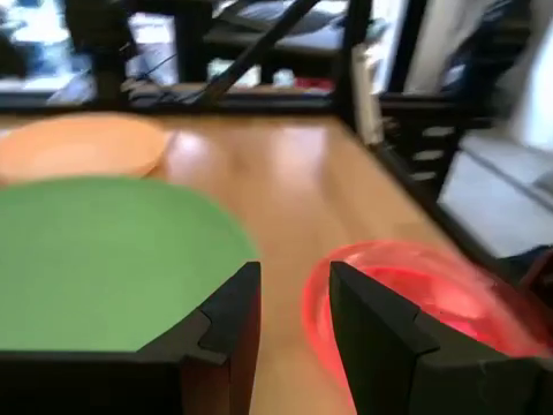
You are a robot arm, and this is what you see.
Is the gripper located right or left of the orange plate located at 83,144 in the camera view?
right
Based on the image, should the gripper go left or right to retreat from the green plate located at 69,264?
right
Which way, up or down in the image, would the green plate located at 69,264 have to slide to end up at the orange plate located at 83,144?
up
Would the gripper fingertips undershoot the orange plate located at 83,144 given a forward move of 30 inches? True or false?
false
